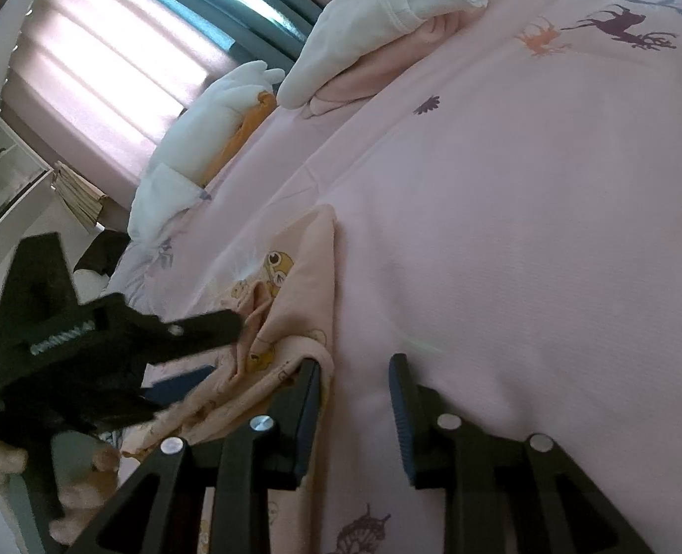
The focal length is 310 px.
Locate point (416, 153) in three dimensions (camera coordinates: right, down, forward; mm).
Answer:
(46, -78, 175)

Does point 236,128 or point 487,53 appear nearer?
point 487,53

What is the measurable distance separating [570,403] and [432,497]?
0.046m

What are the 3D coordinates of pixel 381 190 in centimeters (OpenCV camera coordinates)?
(2.5, -5.3, 18.1)

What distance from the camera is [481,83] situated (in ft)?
0.534

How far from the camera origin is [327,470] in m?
0.098

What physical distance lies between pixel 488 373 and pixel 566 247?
0.154 ft

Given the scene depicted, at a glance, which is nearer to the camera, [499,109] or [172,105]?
[499,109]

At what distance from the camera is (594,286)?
0.063m

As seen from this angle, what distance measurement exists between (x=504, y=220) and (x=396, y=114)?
166 millimetres

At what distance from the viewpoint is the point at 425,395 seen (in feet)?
0.280

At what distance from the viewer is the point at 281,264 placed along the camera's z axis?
18.1 cm

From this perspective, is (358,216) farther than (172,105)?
No

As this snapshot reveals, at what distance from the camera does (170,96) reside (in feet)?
3.266

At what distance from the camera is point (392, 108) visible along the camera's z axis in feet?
0.745

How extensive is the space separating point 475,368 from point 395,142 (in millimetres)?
176

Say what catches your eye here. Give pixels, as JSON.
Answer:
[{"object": "curtain", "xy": [106, 74]}]

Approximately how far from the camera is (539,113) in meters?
0.112
